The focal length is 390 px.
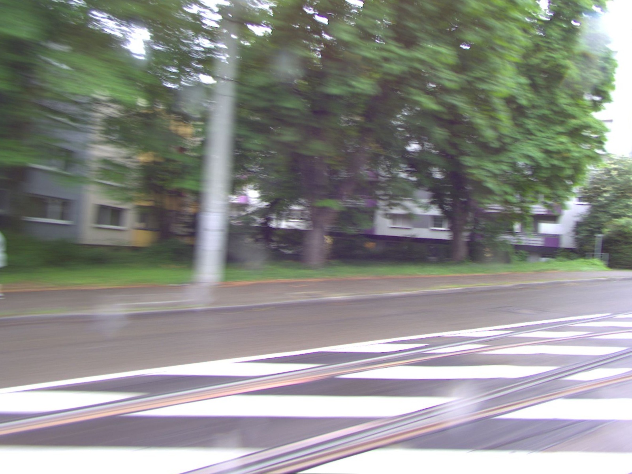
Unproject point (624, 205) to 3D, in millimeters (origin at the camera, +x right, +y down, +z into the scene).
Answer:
(21091, -2064, 26850)

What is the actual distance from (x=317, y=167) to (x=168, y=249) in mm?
8646

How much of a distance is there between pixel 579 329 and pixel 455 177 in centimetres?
1598

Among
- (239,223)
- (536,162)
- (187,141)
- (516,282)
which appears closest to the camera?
(187,141)

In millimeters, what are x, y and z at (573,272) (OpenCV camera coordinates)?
(12052, 1592, 18336)

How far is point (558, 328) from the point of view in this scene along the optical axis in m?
6.64

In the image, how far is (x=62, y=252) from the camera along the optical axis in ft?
43.2

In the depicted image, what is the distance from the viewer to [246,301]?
29.2 feet

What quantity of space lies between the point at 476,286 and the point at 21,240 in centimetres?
1442

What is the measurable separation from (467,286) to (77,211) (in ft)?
72.2

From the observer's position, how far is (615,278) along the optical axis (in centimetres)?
1716

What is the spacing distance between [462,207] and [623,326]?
1620 cm

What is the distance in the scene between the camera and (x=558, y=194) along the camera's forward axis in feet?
63.6

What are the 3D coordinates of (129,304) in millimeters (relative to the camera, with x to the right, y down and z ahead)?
(-3796, 1323, 7860)

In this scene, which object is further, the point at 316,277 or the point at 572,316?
the point at 316,277

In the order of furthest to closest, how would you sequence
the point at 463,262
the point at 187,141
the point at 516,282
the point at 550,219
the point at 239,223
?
the point at 550,219
the point at 239,223
the point at 463,262
the point at 516,282
the point at 187,141

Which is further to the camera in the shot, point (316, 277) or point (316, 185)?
point (316, 185)

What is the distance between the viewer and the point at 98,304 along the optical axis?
7.74m

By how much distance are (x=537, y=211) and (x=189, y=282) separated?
33.3 metres

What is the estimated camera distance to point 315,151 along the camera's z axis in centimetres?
1276

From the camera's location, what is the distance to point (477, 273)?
16229 millimetres

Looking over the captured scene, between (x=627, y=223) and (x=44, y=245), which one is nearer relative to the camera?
(x=44, y=245)

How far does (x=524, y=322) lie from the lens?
7.23m
